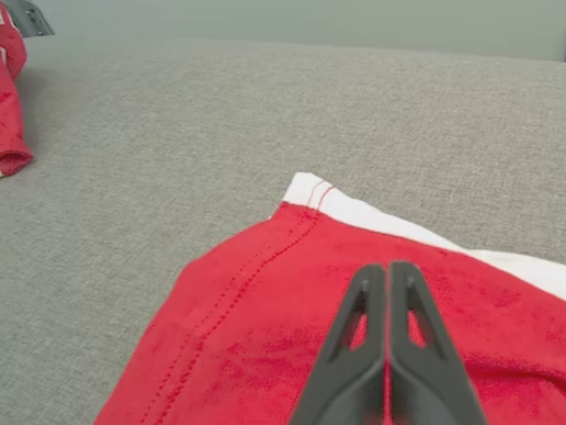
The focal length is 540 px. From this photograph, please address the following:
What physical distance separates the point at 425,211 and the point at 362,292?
0.557 ft

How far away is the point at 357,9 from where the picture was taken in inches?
29.79

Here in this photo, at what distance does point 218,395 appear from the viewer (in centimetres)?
16.0

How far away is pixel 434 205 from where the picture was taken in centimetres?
25.5

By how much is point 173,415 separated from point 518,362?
10.0 centimetres

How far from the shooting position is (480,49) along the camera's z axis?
70.1 cm

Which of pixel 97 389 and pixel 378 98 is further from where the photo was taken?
pixel 378 98

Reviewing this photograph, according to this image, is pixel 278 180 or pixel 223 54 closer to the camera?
pixel 278 180

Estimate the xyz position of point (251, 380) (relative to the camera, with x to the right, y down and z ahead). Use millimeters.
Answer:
(-9, 50, 161)

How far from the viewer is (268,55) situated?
1.404ft

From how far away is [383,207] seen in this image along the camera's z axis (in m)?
0.263

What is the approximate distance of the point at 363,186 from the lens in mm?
278

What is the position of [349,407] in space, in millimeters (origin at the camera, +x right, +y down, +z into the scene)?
(9, 26, 71)

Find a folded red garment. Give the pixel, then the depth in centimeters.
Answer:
(214, 414), 15.7 centimeters

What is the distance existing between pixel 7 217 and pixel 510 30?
0.601 metres

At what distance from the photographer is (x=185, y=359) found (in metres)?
0.169

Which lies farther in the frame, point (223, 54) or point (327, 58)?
point (223, 54)
